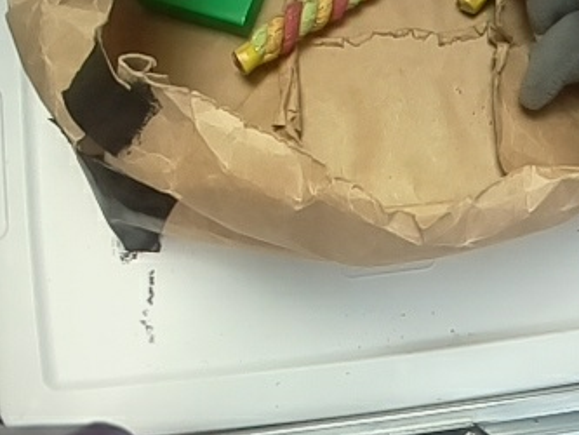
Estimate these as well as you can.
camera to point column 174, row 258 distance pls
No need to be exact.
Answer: 295 millimeters
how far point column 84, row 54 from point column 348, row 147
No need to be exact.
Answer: 142 millimeters
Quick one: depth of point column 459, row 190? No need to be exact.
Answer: 282 millimeters
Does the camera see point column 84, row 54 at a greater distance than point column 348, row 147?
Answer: no
